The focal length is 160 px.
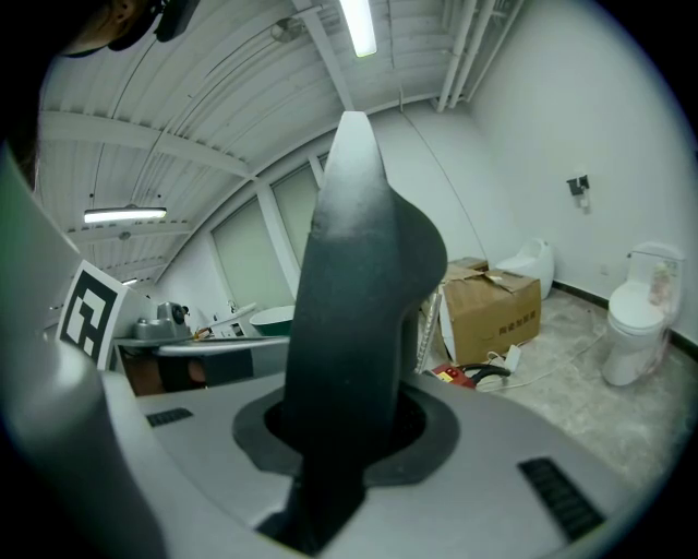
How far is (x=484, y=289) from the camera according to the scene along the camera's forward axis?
0.86 m

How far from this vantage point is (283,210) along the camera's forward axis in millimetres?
2374

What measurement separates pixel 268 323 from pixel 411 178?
8.126ft

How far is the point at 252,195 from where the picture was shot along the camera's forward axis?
7.746 ft

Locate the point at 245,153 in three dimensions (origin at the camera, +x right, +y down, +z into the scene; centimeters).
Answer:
(-147.1, -178.4, 172.4)

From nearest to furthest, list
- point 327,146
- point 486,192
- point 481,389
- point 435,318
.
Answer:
point 435,318, point 481,389, point 486,192, point 327,146

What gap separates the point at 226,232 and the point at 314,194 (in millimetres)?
1978

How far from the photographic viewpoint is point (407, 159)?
1.72 m

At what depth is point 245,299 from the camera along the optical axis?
9.363ft

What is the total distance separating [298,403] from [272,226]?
8.872ft

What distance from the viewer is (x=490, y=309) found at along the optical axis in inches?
33.04

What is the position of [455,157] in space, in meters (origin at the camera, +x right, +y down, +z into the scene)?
(1.290, -1.523, 1.549)

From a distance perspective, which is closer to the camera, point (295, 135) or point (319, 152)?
point (295, 135)

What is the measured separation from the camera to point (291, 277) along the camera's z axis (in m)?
2.43

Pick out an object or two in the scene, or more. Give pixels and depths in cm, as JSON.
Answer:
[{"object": "long flat black plastic nozzle", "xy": [360, 263], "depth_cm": 5.7}]

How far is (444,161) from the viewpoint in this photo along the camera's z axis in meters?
1.60

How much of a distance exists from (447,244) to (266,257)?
2.69 m

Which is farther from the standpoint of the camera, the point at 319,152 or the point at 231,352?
the point at 319,152
